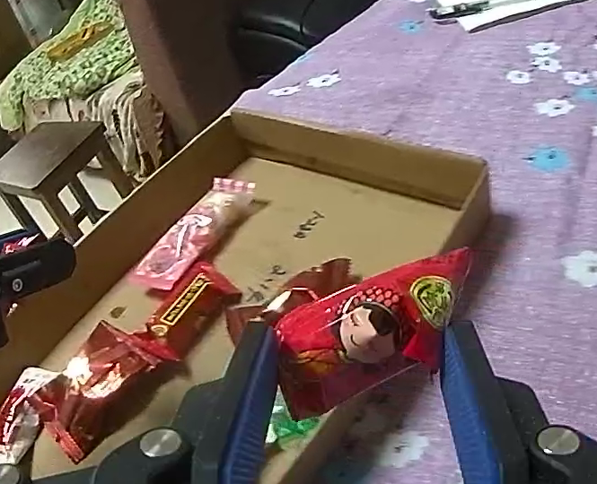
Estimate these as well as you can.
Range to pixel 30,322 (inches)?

It's 12.5 in away.

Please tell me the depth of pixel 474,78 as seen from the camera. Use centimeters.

39.4 cm, roughly.

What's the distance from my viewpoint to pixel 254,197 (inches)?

Depth: 14.5 in.

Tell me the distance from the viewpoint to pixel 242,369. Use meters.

It's about 0.103 m away.

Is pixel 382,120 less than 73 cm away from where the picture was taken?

yes

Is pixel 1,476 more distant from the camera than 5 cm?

yes

